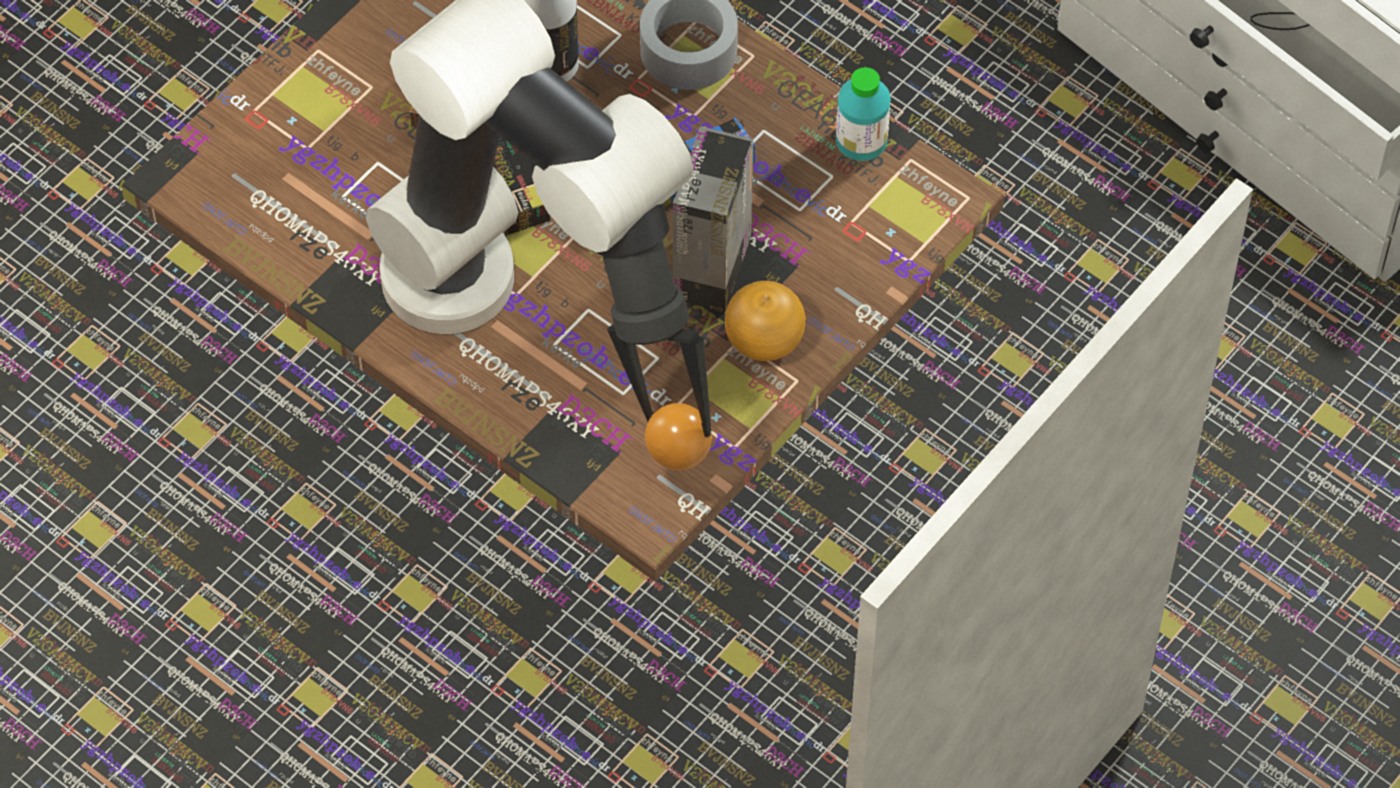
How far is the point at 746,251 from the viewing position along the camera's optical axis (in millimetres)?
4373

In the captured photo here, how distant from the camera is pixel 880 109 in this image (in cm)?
436.8

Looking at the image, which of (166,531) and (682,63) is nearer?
(682,63)

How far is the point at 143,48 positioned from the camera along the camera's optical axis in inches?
220.76

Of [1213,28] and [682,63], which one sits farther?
[1213,28]

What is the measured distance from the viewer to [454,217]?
4161 mm

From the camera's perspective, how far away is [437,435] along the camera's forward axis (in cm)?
529.3

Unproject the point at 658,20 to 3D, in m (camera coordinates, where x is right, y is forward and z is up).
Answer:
(-0.045, 4.493, 0.407)

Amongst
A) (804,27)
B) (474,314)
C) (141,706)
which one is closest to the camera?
(474,314)

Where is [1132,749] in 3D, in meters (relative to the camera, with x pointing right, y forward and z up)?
(0.532, 5.065, -0.437)

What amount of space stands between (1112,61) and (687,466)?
5.321 feet

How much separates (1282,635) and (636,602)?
80.9 cm

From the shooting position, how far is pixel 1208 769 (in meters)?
5.052

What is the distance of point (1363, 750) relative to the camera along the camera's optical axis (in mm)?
5066

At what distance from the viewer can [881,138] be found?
4.411 meters

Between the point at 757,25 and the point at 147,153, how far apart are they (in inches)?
33.31

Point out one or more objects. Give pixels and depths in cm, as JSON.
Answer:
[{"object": "bottle", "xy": [863, 116], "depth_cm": 436.5}]

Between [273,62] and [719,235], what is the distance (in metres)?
0.599
